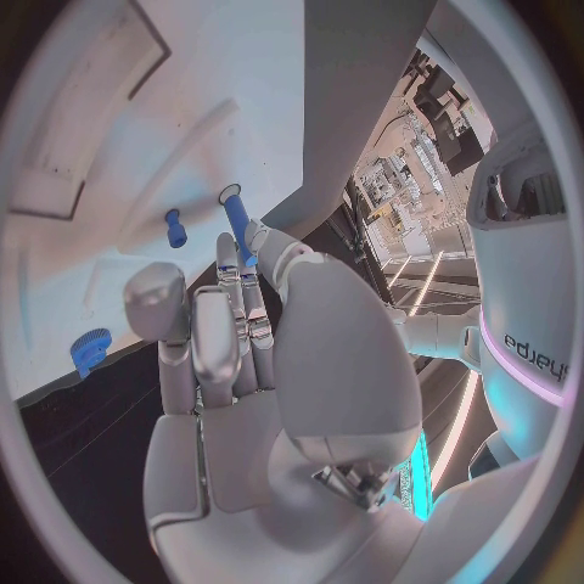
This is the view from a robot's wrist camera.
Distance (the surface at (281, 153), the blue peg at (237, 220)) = 6.8 centimetres
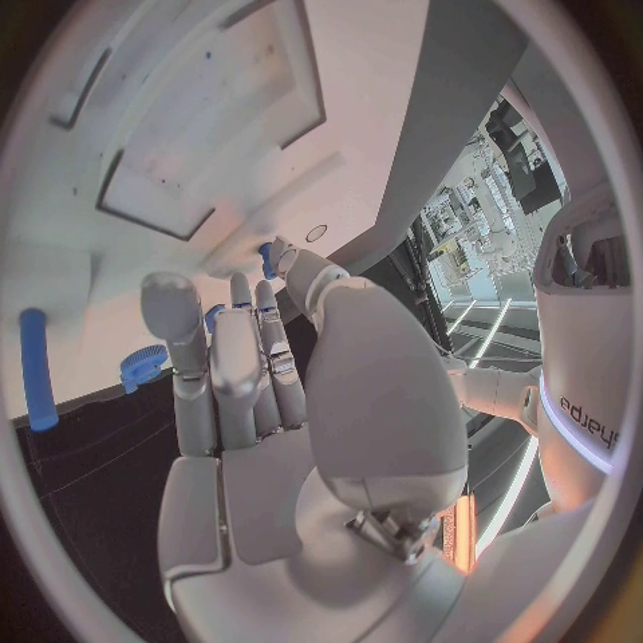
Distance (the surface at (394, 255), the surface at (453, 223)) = 313.3 centimetres
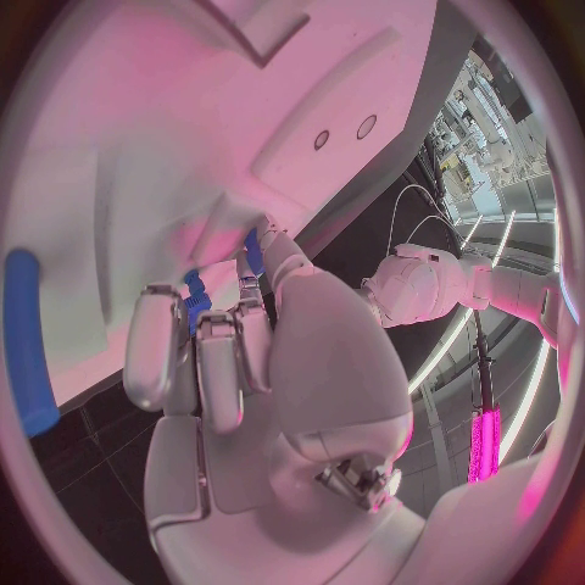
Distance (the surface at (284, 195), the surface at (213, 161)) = 6.8 centimetres
